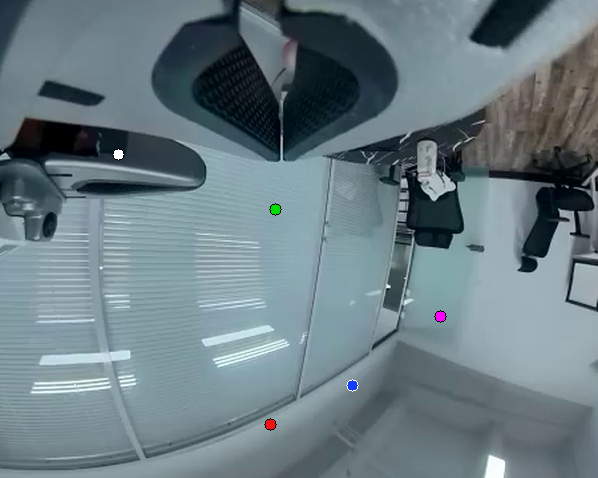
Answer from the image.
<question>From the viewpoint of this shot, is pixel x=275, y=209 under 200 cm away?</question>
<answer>yes</answer>
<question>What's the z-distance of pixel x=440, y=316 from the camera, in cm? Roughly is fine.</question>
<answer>I'd say 233 cm.</answer>
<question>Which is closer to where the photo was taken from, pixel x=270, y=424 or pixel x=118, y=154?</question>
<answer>Pretty sure it's pixel x=118, y=154.</answer>
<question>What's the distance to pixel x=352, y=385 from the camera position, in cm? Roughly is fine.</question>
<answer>192 cm, roughly.</answer>
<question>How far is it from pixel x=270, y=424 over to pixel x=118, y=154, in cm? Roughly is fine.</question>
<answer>Best guess: 176 cm.</answer>
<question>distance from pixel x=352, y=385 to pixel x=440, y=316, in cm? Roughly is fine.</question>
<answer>Best guess: 151 cm.</answer>
